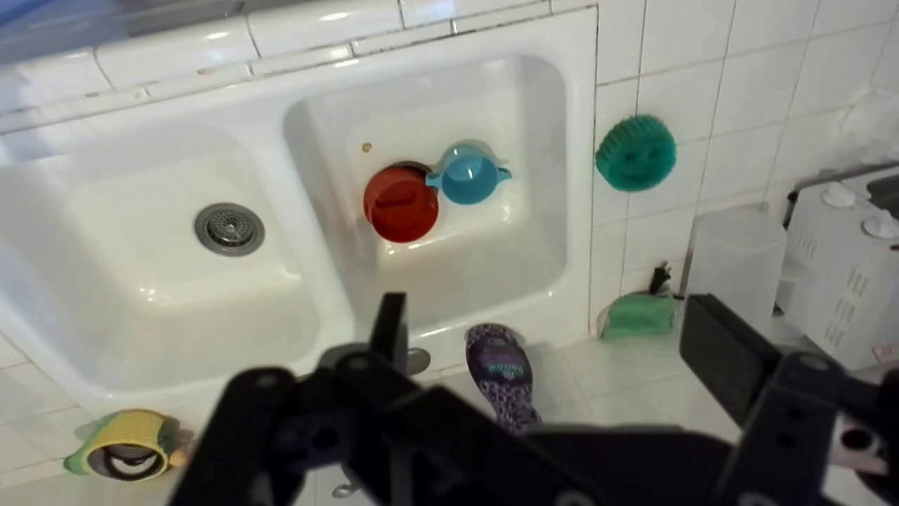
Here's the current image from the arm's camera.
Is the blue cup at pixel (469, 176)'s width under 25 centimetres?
yes
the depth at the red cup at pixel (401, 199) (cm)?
90.8 centimetres
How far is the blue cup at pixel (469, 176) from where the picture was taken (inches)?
34.1 inches
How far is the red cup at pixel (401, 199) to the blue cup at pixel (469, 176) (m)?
0.130 metres
